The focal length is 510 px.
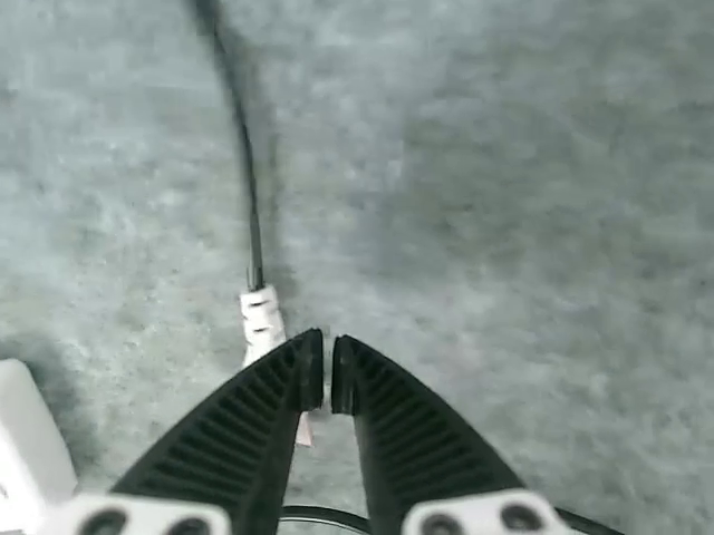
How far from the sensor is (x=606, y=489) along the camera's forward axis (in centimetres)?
17.3

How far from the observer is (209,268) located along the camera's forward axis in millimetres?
146

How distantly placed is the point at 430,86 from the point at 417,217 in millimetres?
35

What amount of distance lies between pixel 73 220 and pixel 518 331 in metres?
0.13

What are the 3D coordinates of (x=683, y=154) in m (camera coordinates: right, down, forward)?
(0.088, -0.029, 0.135)

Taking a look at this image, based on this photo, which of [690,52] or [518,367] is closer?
[690,52]

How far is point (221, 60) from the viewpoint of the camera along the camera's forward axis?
0.13 meters

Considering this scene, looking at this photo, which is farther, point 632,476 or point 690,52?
point 632,476

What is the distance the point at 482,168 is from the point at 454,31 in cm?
3.5

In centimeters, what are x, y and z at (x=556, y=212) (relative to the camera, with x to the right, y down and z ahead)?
(5.7, -1.4, 14.0)

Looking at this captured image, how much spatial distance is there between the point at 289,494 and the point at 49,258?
0.353ft

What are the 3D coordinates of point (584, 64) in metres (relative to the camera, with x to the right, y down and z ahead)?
(0.058, -0.050, 0.128)

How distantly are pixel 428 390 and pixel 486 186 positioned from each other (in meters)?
0.06

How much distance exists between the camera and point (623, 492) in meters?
0.17

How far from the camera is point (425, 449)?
90mm

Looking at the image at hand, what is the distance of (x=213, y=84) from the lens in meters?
0.13

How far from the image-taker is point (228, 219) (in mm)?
141

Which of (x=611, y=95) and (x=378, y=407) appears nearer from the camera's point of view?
(x=378, y=407)

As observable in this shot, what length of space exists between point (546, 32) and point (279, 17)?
0.07 meters

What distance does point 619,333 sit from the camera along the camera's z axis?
153 mm

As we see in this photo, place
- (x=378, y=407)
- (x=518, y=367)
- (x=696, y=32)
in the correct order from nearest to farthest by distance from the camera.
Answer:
(x=378, y=407) → (x=696, y=32) → (x=518, y=367)

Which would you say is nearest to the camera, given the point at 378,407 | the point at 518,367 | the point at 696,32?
the point at 378,407

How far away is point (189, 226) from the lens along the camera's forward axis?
0.14 meters
